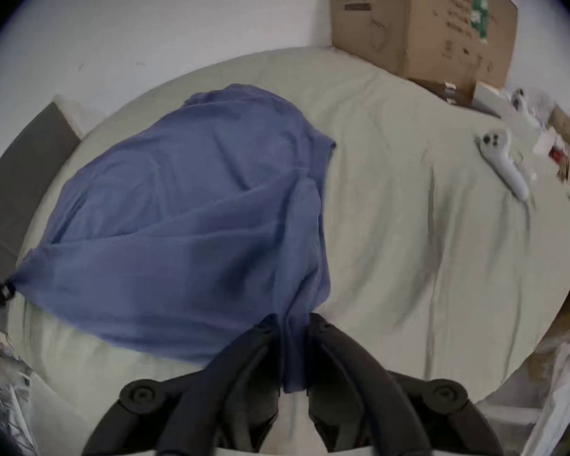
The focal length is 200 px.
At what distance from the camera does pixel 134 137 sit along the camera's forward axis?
1.008ft

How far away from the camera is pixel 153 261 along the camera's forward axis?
158 millimetres

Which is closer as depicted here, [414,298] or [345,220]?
[414,298]

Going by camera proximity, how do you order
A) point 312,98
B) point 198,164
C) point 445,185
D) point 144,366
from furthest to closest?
1. point 312,98
2. point 198,164
3. point 445,185
4. point 144,366

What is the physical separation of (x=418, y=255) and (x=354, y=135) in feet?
0.53

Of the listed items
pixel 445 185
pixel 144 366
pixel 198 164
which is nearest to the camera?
pixel 144 366

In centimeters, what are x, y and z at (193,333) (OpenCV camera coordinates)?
(-7.3, 8.2, 13.2)

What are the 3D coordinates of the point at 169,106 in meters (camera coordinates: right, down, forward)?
(-0.302, -0.319, 0.402)

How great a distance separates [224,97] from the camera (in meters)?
0.27

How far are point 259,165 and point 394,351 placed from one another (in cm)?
19.9

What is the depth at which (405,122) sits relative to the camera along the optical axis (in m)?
0.23

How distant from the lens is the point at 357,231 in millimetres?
149

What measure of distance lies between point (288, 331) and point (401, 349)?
7.9cm

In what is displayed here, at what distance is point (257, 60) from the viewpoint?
553mm

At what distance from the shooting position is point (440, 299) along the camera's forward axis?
0.363 feet

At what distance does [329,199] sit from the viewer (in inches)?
6.63

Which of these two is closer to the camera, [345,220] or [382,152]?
[345,220]

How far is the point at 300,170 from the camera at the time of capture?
0.613 ft

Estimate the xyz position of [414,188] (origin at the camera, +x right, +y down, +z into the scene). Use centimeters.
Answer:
(12.6, -4.0, 16.6)

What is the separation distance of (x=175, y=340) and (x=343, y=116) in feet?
1.05

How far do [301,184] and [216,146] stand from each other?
124 mm

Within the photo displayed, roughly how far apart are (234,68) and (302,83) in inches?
14.19

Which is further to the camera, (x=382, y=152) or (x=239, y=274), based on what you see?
(x=382, y=152)
